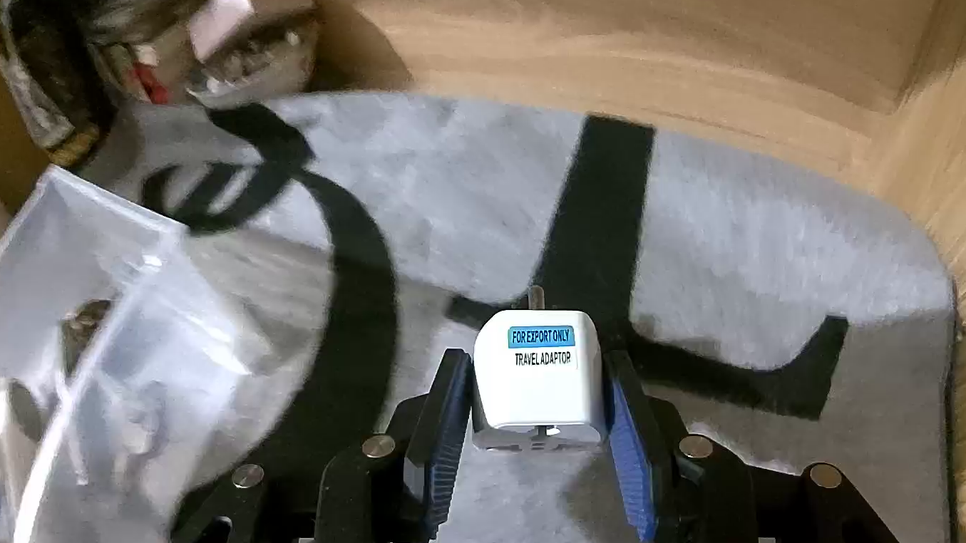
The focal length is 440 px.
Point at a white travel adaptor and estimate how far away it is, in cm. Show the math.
Location: (537, 365)
Endpoints: (475, 370), (601, 367)
Apparent size = sqrt((601 - 475)**2 + (370 - 367)**2) = 126 px
True size ~ 3.0 cm
Depth = focal length * true size / apparent size = 440 * 3.0 / 126 = 10.5 cm
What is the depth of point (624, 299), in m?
0.179
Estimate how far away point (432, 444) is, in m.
0.077
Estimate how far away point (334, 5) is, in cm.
27.3
